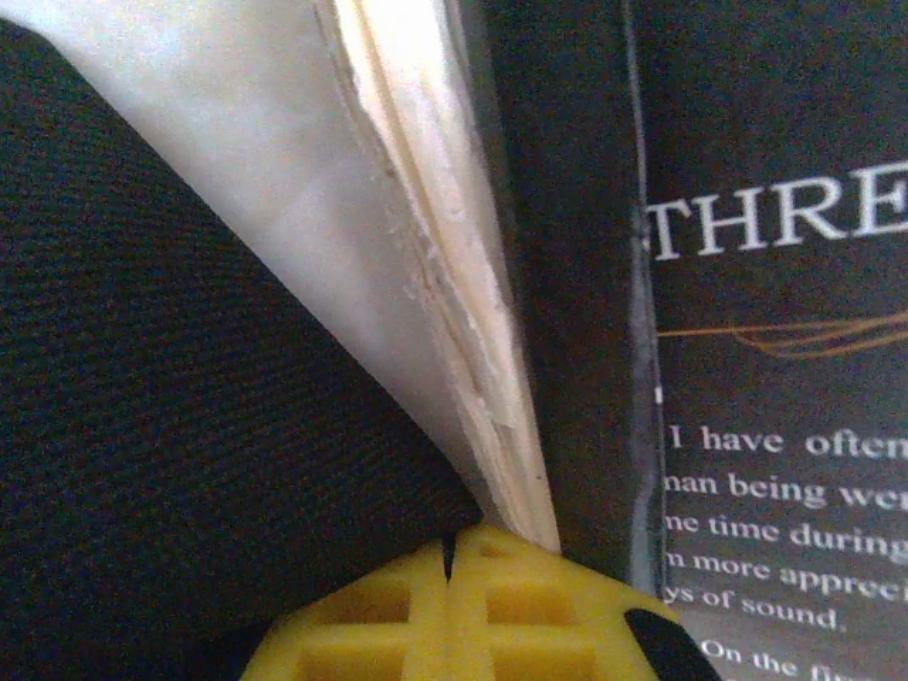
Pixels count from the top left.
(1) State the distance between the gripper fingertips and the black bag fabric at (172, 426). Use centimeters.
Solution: Around 5.3 cm, I'd say.
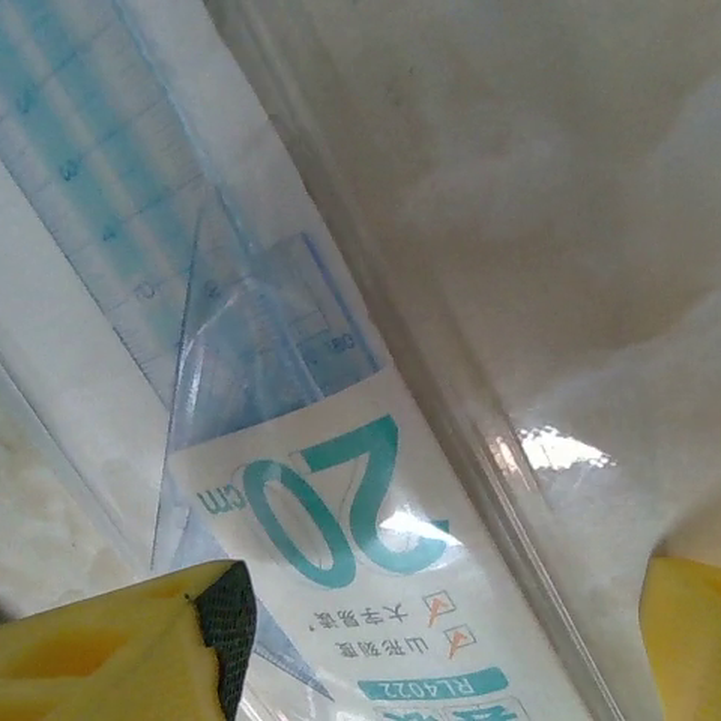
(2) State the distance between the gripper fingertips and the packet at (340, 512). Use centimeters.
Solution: Around 2.1 cm, I'd say.
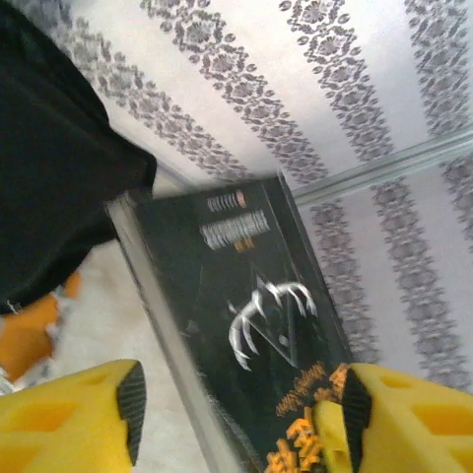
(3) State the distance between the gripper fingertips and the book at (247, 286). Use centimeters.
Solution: Around 12.8 cm, I'd say.
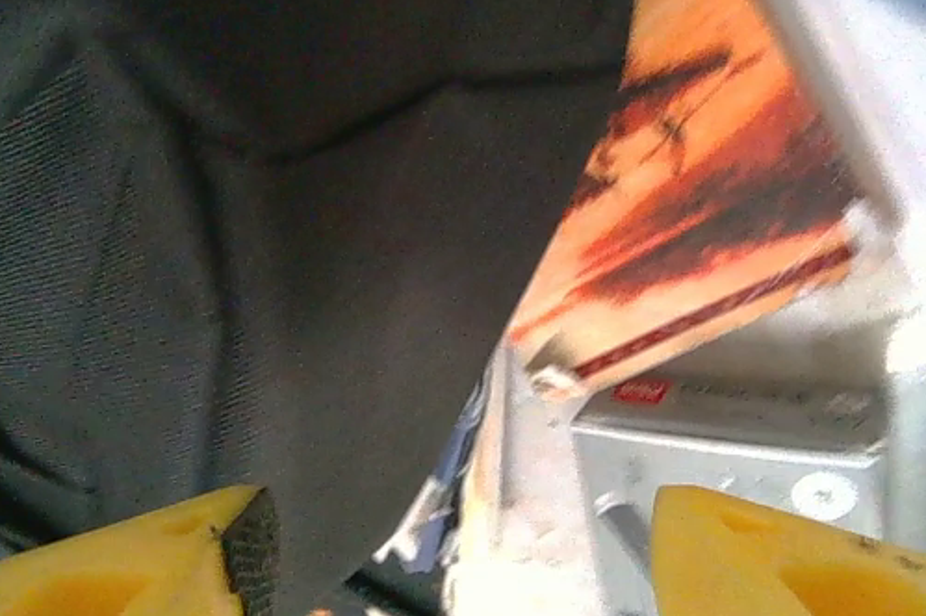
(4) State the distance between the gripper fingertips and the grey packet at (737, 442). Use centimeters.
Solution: Around 13.6 cm, I'd say.
